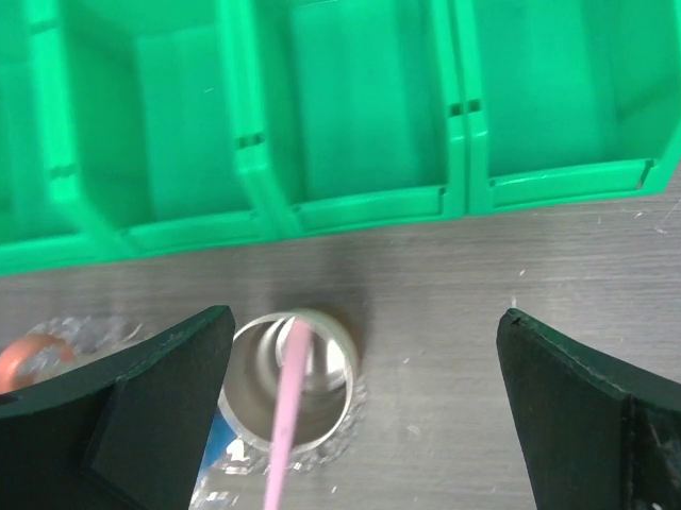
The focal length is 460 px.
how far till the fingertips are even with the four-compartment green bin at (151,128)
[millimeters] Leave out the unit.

221

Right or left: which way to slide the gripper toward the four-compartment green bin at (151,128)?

left

